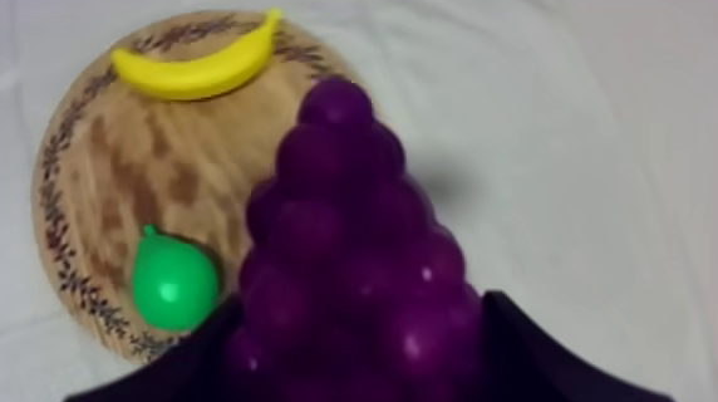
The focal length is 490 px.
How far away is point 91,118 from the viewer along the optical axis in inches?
14.49

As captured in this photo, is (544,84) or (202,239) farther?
(544,84)

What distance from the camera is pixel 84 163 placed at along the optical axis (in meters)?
0.362

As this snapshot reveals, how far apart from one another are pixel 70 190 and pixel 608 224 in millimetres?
471

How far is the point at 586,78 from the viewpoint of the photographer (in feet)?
1.406

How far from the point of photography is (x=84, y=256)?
34.8 cm

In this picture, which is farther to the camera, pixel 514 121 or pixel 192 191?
pixel 514 121

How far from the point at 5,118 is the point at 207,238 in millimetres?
234

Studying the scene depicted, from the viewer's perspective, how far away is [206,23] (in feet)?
1.277

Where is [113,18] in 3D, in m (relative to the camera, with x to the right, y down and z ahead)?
(-0.228, -0.167, 0.388)

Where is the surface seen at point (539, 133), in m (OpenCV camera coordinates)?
(0.160, -0.060, 0.412)

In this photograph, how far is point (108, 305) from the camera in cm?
34.3

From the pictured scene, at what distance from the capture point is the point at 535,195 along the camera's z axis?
0.402 metres

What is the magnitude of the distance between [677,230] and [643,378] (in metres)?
0.150

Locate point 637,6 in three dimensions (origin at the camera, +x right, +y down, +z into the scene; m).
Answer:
(0.298, -0.211, 0.436)

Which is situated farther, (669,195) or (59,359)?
(669,195)

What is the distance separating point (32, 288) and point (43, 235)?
1.85 inches

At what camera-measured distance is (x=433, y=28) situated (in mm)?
418

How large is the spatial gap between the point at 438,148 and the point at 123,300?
28.4cm

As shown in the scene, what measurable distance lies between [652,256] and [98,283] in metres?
0.491

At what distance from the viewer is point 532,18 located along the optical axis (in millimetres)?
433
